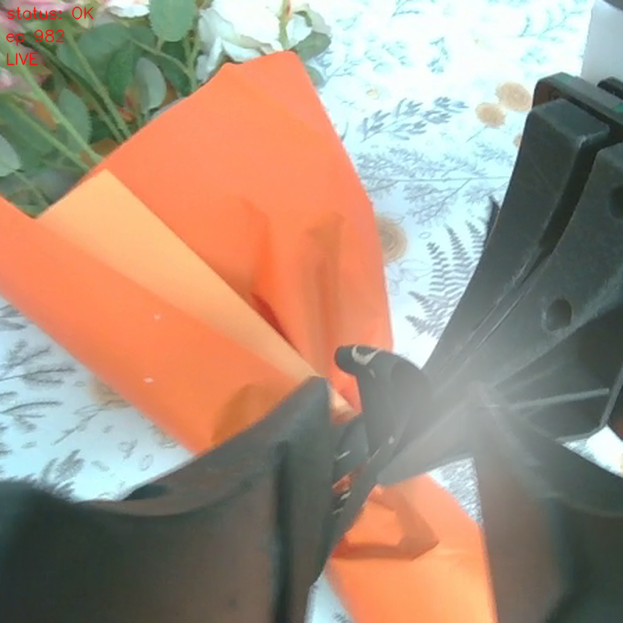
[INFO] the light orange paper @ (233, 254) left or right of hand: left
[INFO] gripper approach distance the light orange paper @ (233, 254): 127 mm
